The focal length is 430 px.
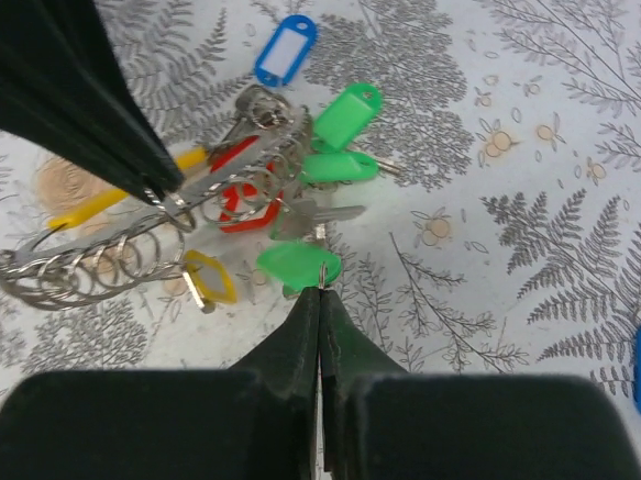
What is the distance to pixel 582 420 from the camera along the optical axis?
0.03m

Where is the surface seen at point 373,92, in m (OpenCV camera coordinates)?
(0.029, -0.080, 0.233)

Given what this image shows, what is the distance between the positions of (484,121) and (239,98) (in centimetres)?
13.2

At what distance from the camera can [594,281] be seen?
21.0cm

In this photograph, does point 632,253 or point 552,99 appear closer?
point 632,253

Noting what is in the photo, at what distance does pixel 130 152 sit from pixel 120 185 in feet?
0.04

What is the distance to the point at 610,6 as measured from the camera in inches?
9.73

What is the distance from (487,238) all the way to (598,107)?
10.0cm

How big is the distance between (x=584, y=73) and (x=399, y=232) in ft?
0.46

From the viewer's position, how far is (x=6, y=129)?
0.332ft

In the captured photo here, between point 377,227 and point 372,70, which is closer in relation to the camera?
point 377,227

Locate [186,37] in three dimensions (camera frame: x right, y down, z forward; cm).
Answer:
(-7.6, -11.5, 24.6)

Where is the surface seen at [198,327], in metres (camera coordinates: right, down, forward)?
(-0.059, 0.043, 0.208)

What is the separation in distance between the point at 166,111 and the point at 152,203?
120mm

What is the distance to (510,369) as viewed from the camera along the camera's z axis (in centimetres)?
20.1

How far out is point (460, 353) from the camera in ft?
0.67

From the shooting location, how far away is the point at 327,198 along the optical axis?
0.729ft

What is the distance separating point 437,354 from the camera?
0.666ft

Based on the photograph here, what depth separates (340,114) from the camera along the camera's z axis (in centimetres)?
22.8

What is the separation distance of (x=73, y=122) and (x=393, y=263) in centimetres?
15.0
